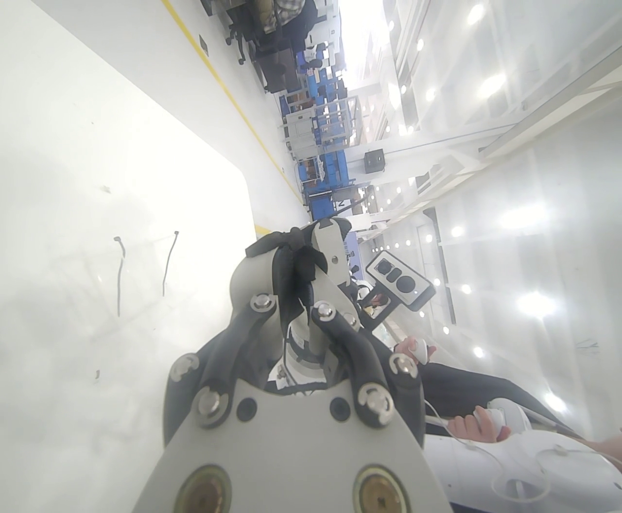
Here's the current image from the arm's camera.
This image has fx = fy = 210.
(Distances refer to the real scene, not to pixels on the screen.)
As the crow flies, the point at (166, 187) to the point at (131, 365) is 11 inches.
A straight line from the point at (292, 77) to the point at (423, 238) would be 203 inches long.
The depth of the point at (166, 187) exceeds that of the point at (87, 122) by 4 inches.
Between the point at (525, 323) and the point at (87, 255), the more distant from the lens is the point at (525, 323).
